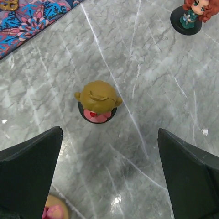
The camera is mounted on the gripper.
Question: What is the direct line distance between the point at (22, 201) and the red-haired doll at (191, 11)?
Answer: Straight line: 26.2 cm.

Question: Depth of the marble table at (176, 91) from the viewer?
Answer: Roughly 22.9 cm from the viewpoint.

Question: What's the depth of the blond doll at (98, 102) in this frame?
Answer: It's roughly 16.5 cm from the lens.

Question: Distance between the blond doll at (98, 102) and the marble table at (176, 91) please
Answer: The distance is about 11.8 cm.

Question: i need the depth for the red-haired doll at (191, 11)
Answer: The depth is 22.3 cm.

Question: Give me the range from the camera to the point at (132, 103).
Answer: 22.3 cm from the camera.

